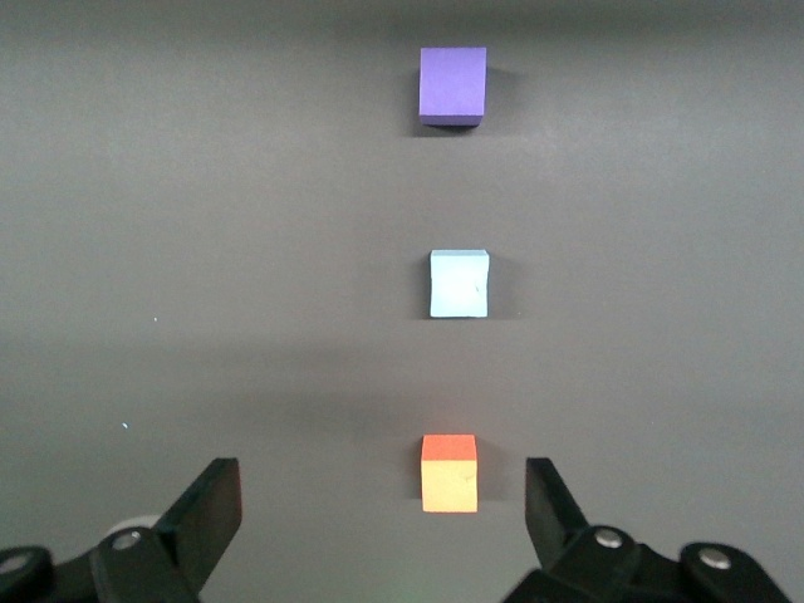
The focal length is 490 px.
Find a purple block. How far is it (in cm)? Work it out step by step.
Position in the image: (454, 72)
Edge pixels: (420, 86), (484, 86)
Size in the image = 484 - 420 = 64 px
Physical size: about 5.9 cm
Depth = focal length * physical size / size in the image = 490 * 5.9 / 64 = 45.2 cm
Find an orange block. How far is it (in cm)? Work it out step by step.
Position in the image: (447, 455)
Edge pixels: (449, 435), (449, 511)
Size in the image = 511 - 435 = 76 px
Physical size: about 8.3 cm
Depth = focal length * physical size / size in the image = 490 * 8.3 / 76 = 53.5 cm
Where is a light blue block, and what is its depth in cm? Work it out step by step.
Position in the image: (459, 270)
Edge pixels: (459, 317), (460, 251)
Size in the image = sqrt((460 - 459)^2 + (317 - 251)^2) = 66 px
Physical size: about 6.6 cm
Depth = focal length * physical size / size in the image = 490 * 6.6 / 66 = 49.0 cm
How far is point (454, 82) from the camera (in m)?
0.449
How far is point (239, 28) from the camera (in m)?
0.511
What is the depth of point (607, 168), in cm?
50.9
